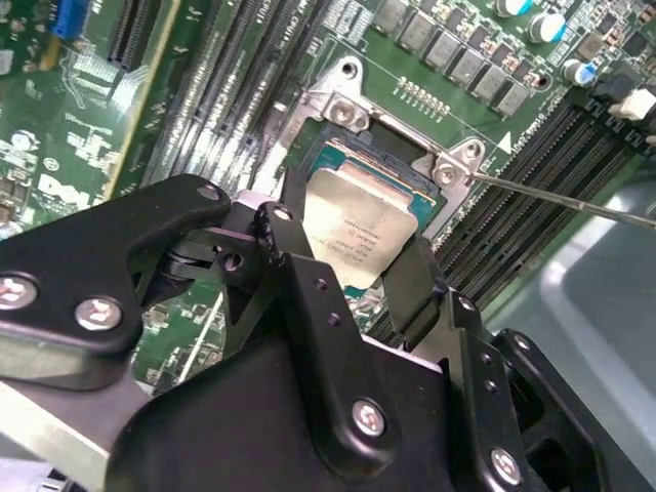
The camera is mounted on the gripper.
the cpu @ (361, 229) depth value: 14.7 cm
more remote of the spot at (582, 411) and the spot at (278, 67): the spot at (278, 67)
the spot at (541, 82) range from camera: 14.5 cm
the spot at (188, 350) camera depth: 20.9 cm
range to the spot at (117, 178): 12.8 cm
